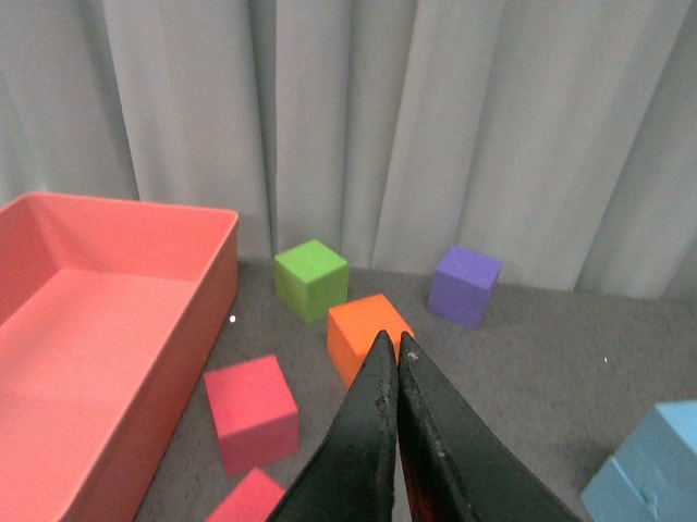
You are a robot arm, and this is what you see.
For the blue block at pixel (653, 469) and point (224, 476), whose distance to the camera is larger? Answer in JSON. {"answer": "point (224, 476)"}
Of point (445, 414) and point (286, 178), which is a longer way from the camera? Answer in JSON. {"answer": "point (286, 178)"}
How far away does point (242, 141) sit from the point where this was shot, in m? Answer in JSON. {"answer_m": 0.497}
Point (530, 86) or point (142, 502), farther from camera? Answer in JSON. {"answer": "point (530, 86)"}
